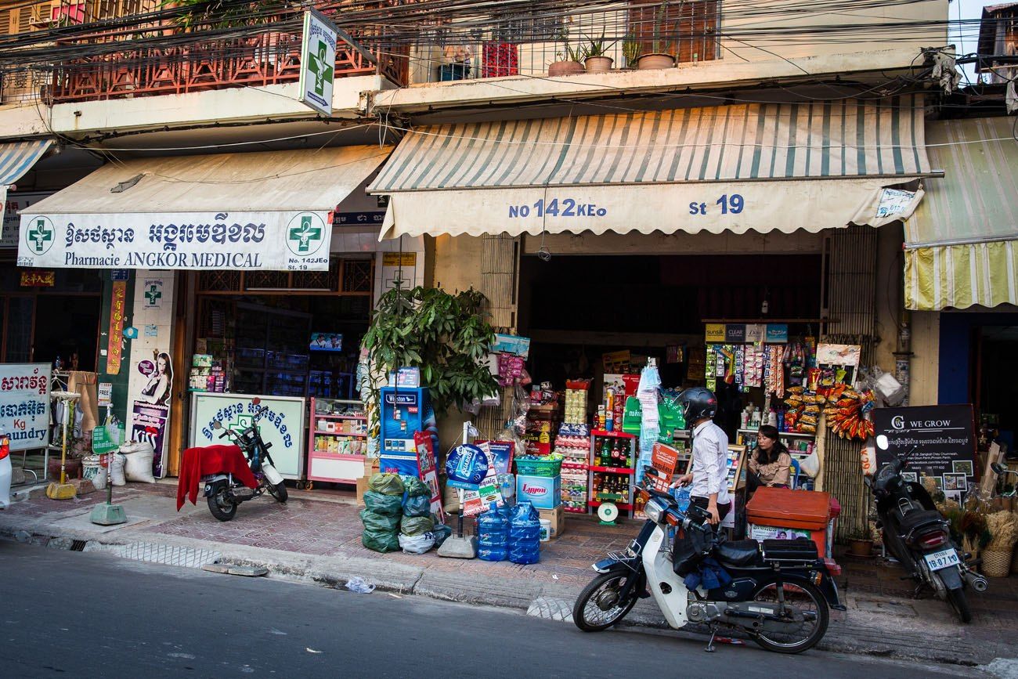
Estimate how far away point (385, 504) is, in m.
8.234
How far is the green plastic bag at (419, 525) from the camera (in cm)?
822.7
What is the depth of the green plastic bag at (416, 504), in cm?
833.6
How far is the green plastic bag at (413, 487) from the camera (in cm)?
846.1
